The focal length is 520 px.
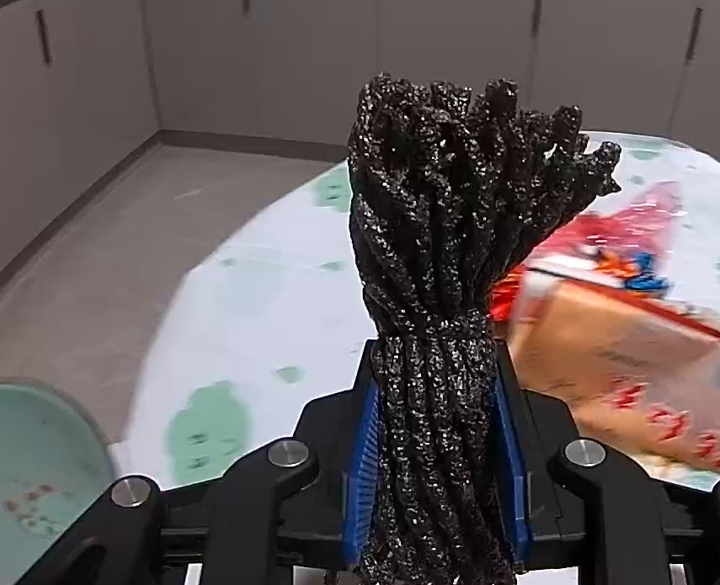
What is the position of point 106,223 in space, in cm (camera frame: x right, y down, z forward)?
(-77.0, -18.4, 142.8)

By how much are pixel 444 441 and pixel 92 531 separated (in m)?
0.067

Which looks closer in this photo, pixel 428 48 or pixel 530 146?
pixel 530 146

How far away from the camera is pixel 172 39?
1452mm

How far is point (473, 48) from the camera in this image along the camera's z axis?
1229mm

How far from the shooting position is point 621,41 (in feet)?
3.572

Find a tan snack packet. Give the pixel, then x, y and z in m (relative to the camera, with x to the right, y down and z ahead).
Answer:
(668,391), at (0.129, 0.046, 0.191)

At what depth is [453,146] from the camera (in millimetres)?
87

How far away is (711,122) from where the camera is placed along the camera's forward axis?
1137 millimetres

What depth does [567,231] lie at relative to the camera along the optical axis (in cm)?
32.0

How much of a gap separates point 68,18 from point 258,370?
4.497 feet

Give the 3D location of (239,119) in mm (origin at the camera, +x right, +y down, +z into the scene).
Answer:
(-401, -547, 1589)

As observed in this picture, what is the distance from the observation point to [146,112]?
5.238 ft

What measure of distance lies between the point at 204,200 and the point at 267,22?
55.7cm

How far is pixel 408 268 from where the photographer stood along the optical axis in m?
0.096

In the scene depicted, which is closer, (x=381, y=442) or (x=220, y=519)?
(x=220, y=519)

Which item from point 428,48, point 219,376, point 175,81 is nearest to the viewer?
point 219,376

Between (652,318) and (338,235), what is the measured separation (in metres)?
0.230
